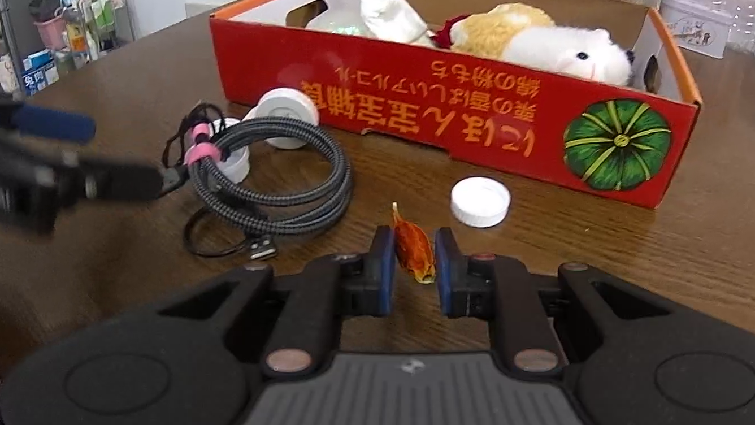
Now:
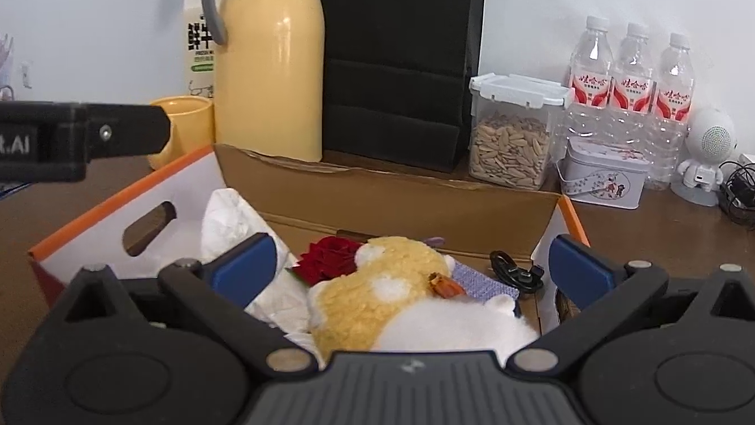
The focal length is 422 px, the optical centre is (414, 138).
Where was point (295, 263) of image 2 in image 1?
[432, 34]
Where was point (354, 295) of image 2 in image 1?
[489, 19]
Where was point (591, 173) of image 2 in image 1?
[681, 18]
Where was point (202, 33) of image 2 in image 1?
out of view
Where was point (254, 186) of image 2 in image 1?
out of view
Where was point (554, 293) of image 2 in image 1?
[643, 74]
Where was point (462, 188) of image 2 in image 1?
out of view
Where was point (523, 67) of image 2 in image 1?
out of view
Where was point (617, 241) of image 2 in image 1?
[701, 74]
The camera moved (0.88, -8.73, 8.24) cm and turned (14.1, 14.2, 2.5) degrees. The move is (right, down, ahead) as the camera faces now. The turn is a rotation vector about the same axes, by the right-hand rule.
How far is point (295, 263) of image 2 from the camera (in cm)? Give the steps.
Match in image 1: (432, 34)
Lens distortion: too large to triangulate
Estimated depth ≈ 28.1 cm
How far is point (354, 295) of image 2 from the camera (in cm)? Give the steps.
Match in image 1: (489, 19)
Lens distortion: too large to triangulate
Estimated depth ≈ 19.5 cm
